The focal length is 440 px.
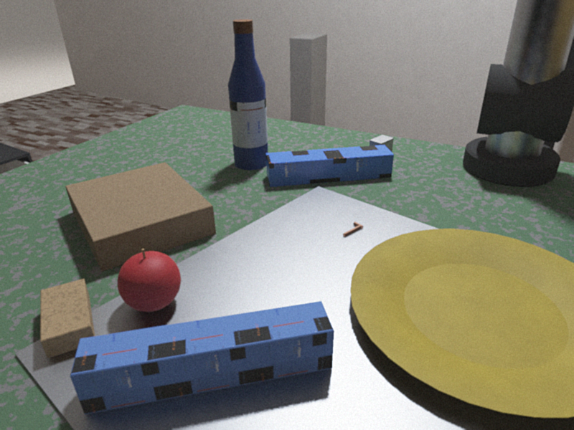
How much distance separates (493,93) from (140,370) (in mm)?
594

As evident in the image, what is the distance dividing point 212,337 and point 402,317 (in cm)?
18.3

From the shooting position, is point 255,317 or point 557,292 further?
point 557,292

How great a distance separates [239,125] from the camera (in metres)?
0.707

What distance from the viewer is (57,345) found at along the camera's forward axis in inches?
15.12

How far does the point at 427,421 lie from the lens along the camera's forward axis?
327mm

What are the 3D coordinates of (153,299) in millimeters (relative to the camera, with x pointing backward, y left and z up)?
(-411, 125, -80)

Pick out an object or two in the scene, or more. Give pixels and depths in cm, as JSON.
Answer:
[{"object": "bottle", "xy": [247, 102], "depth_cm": 68.6}, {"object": "plate", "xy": [473, 317], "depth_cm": 41.6}, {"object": "box", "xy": [65, 317], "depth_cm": 40.0}]

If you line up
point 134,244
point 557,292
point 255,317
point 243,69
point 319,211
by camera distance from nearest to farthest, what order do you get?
point 255,317
point 557,292
point 134,244
point 319,211
point 243,69

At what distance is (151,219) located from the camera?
0.518 metres

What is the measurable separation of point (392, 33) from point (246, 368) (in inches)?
106.16

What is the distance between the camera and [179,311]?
0.436 m

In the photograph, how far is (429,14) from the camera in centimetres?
249.8

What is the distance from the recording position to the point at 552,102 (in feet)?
2.012

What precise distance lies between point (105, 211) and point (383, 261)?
0.339 m

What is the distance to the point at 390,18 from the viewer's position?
2.623 meters

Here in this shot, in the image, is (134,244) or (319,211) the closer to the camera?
(134,244)

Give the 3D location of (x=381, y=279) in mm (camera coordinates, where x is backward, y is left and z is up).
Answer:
(-457, -99, -67)
